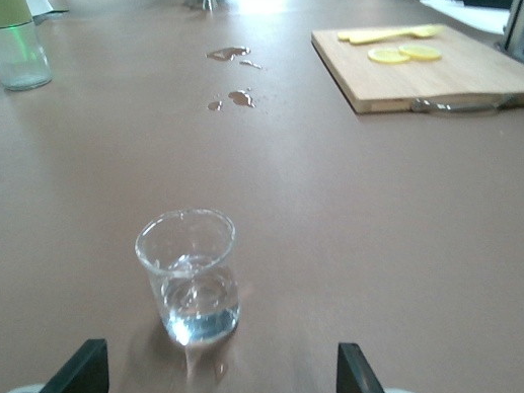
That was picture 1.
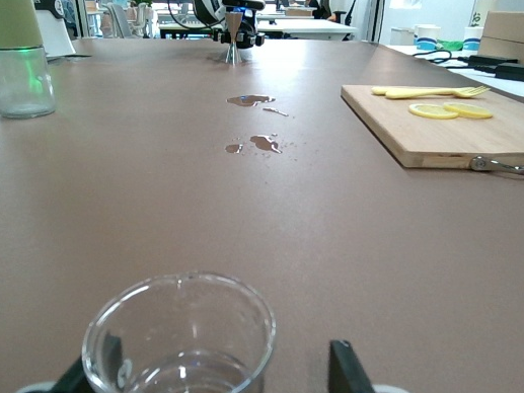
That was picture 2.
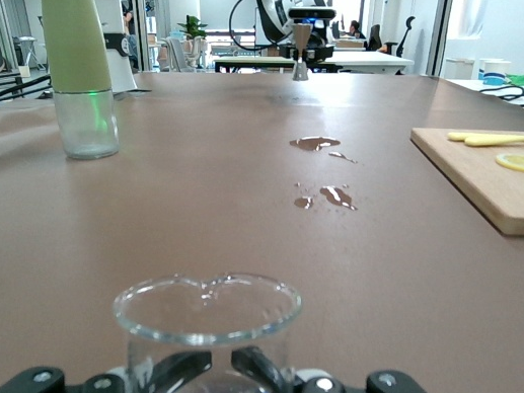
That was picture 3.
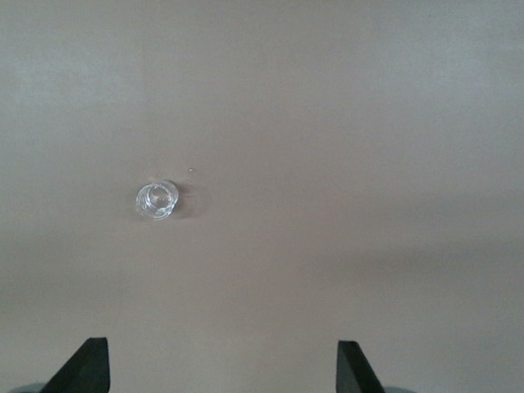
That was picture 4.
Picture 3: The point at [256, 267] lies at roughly 269 mm from the camera.
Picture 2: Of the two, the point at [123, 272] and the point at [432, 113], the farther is the point at [432, 113].
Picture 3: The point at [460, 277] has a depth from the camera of 262 mm.
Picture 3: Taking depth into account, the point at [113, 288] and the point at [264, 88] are 972 mm apart.
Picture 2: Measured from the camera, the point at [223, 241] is 247 mm away.
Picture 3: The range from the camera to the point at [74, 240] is 301 mm.
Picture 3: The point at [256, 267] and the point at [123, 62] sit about 890 mm from each other.
